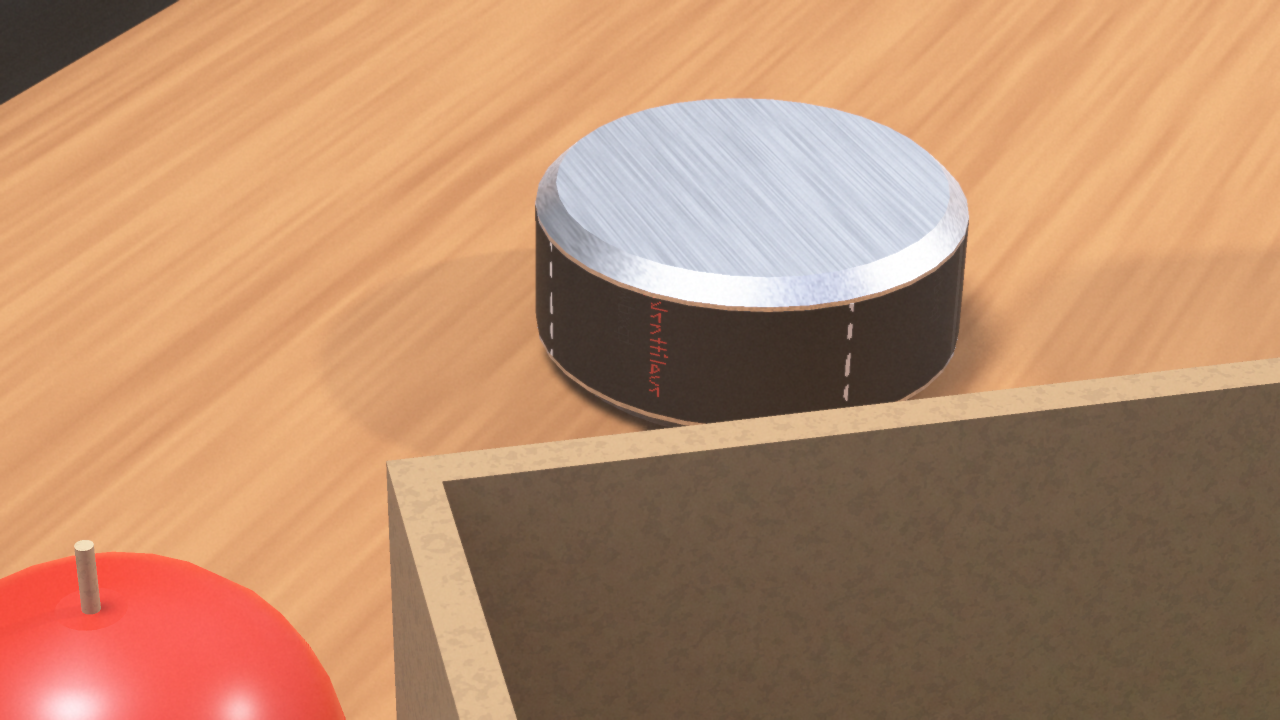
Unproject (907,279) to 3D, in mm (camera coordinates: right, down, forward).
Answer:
(50, -15, 481)

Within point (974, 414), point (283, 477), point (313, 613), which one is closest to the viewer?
point (974, 414)

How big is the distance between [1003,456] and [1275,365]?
0.033 meters

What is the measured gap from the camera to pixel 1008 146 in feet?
1.973

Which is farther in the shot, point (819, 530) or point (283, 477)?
point (283, 477)

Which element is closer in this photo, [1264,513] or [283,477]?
[1264,513]

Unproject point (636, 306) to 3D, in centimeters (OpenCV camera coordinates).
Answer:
(-0.1, -1.0, 47.9)

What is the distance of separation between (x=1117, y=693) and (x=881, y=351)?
19.2cm

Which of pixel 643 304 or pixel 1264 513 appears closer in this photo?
pixel 1264 513

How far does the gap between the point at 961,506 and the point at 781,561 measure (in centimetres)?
2.0

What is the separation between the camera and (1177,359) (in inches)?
20.43

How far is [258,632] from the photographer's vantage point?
1.134ft

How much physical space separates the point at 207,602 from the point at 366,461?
0.451 feet

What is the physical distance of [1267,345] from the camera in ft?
1.720

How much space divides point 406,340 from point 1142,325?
0.151 metres

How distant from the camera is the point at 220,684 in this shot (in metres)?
0.334

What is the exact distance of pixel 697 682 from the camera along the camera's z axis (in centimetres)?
28.1

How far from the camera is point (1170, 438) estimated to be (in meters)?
0.280

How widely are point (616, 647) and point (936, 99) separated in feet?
1.202

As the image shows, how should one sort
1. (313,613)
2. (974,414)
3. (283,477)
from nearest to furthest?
(974,414) → (313,613) → (283,477)

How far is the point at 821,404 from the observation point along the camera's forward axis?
0.485m

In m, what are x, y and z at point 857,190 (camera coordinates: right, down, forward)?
(0.042, -0.033, 0.504)

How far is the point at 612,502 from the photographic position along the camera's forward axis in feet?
0.874
